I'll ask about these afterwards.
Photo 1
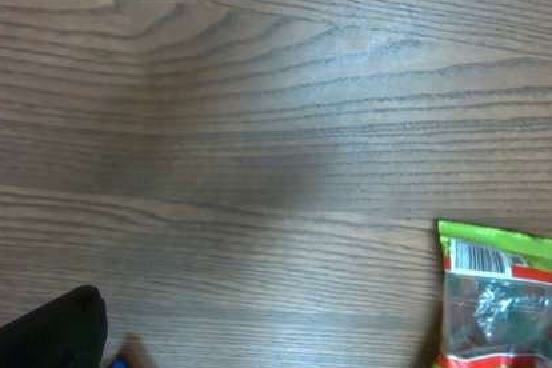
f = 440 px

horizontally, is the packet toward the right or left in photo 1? Right
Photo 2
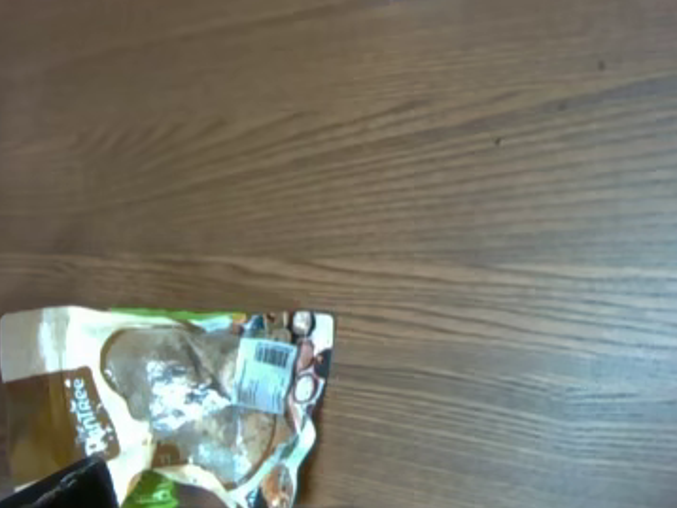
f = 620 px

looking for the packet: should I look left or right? Left
